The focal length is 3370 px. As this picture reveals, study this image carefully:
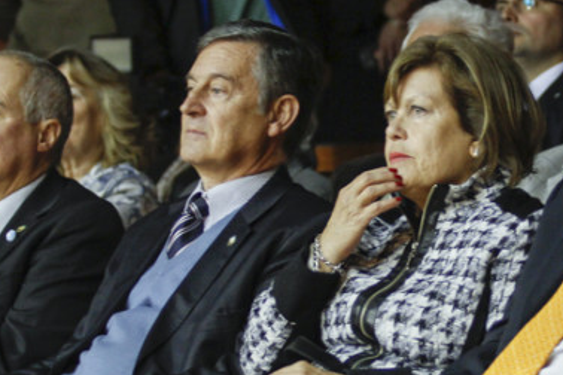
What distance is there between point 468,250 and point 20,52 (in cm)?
198

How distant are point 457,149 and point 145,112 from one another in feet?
12.4

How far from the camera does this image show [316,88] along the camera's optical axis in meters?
7.01

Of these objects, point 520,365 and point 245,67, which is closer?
point 520,365

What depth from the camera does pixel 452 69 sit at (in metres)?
6.15

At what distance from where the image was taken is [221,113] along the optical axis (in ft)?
22.0

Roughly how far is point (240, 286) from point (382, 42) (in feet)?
14.1

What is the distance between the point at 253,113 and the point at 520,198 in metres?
0.98

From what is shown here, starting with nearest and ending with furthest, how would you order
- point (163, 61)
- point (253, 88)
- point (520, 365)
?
point (520, 365)
point (253, 88)
point (163, 61)

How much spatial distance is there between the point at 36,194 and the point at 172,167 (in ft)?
5.88

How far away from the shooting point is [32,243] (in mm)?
6972

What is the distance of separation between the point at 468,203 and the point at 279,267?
0.47m

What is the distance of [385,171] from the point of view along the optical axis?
5.89 meters

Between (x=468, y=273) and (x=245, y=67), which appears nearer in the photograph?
(x=468, y=273)

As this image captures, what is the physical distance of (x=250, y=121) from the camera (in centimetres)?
672

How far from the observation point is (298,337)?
594cm

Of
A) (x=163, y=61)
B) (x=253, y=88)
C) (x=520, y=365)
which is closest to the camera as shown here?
(x=520, y=365)

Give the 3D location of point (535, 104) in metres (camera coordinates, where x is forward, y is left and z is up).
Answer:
(6.25, -0.47, 0.15)

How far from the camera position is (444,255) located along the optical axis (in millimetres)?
5797

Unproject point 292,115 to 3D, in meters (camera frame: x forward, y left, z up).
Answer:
(6.83, -0.02, 0.15)

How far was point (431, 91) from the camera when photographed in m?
6.14

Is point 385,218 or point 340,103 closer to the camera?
point 385,218

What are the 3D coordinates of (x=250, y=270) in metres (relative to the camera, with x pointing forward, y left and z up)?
(6.27, 0.06, -0.15)
